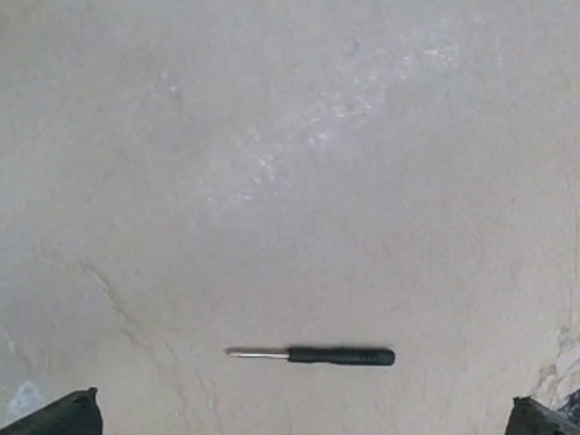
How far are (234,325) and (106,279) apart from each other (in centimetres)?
5.8

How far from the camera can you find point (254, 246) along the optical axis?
0.291 m

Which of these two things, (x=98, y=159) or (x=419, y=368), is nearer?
(x=98, y=159)

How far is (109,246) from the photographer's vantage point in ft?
0.893

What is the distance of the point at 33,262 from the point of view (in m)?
0.265

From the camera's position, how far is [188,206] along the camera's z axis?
0.909 feet

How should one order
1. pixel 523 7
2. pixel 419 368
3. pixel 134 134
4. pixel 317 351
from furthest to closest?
1. pixel 419 368
2. pixel 317 351
3. pixel 523 7
4. pixel 134 134

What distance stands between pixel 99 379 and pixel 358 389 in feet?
0.397

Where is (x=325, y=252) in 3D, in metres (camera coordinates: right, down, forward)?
(0.016, 0.016, 0.303)

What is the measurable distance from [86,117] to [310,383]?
154mm

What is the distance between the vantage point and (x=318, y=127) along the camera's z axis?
28.3cm

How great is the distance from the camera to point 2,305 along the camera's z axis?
0.874ft

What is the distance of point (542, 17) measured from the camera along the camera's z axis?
297 millimetres

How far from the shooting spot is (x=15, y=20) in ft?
0.778

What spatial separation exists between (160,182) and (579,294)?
22.7 cm

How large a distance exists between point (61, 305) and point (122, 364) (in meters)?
0.037

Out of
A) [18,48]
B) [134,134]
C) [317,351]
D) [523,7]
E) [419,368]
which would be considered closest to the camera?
[18,48]

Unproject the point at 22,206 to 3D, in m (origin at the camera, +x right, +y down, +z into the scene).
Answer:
(-0.093, -0.003, 0.257)

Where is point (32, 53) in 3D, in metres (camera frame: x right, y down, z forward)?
(-0.083, -0.052, 0.242)

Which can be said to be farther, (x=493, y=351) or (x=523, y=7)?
(x=493, y=351)

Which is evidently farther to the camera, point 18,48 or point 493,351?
point 493,351

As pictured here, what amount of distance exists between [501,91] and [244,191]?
0.390ft

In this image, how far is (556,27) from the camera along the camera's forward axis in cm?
30.1
